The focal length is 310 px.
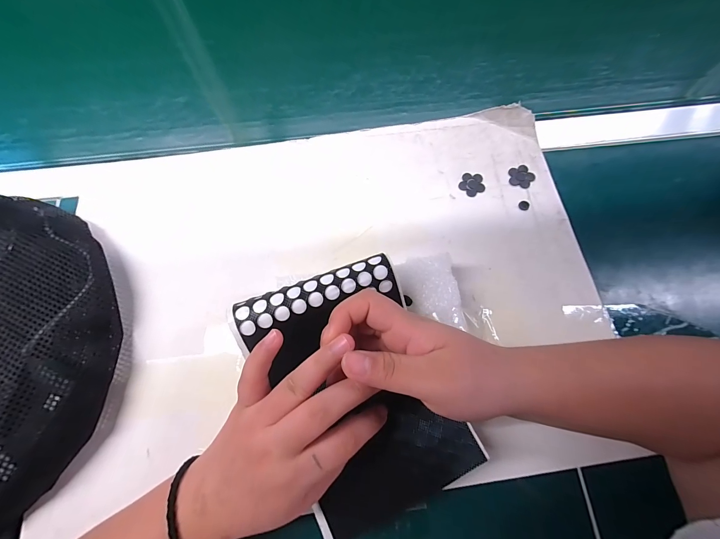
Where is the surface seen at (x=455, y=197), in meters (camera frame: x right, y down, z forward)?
(0.099, -0.075, 0.317)

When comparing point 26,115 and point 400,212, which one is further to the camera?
point 26,115

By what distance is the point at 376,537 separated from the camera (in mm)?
229

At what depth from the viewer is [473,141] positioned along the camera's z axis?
33.7 cm

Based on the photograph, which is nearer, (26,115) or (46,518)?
(46,518)

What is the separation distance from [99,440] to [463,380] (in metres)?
0.293

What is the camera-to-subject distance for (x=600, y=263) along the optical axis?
0.295 m

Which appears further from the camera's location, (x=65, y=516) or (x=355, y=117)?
(x=355, y=117)

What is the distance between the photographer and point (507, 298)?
0.923 ft

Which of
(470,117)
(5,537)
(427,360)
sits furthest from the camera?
(470,117)

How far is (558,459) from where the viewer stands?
0.785 ft

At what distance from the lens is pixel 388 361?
0.546ft

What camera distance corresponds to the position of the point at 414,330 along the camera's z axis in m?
0.174

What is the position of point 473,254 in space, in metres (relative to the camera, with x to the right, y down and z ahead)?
(0.110, -0.015, 0.296)

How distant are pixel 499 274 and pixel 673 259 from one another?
171mm

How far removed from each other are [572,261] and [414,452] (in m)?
0.226

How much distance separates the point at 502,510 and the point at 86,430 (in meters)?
0.327

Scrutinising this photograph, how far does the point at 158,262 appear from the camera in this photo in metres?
0.303

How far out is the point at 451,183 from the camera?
12.71 inches

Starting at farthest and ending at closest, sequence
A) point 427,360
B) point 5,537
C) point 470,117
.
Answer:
point 470,117
point 5,537
point 427,360

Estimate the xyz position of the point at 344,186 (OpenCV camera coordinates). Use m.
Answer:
(-0.017, -0.087, 0.321)

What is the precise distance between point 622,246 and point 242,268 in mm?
372

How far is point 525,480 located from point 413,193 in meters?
0.266
